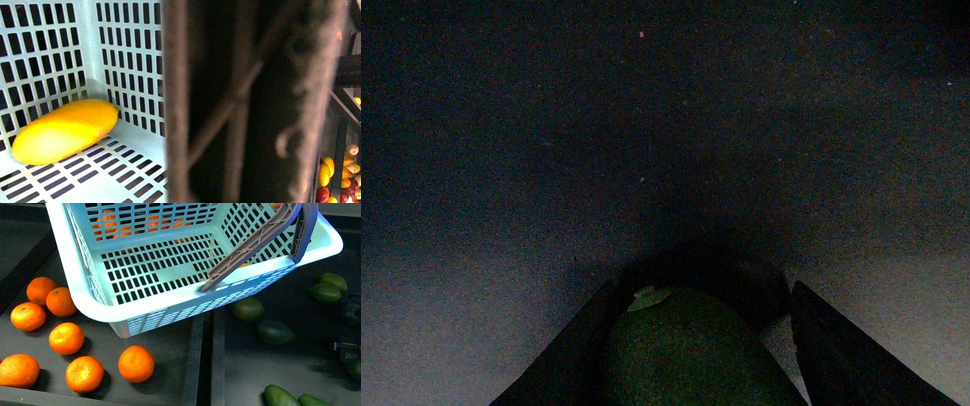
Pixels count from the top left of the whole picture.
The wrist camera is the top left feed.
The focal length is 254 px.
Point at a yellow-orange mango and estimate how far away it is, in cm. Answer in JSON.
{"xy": [64, 130], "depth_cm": 26.9}
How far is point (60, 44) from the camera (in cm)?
29.2
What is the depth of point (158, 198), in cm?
25.1
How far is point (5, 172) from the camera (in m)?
0.275
